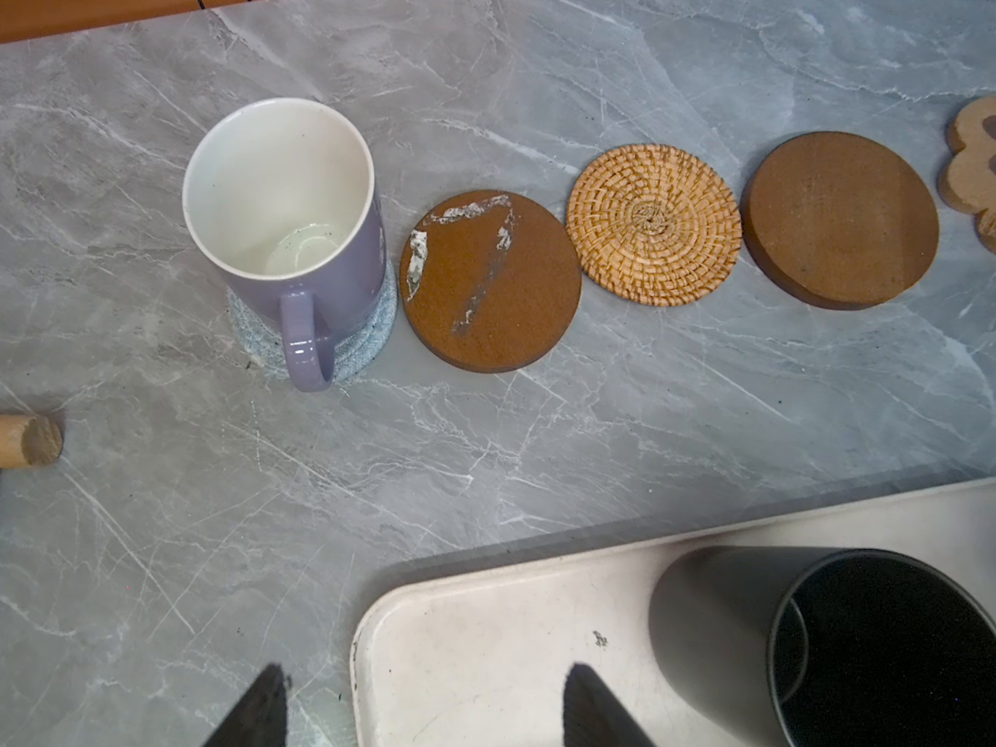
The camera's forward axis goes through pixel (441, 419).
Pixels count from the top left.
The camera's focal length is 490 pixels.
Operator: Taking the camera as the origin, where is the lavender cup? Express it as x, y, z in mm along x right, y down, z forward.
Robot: (-85, -111, 280)
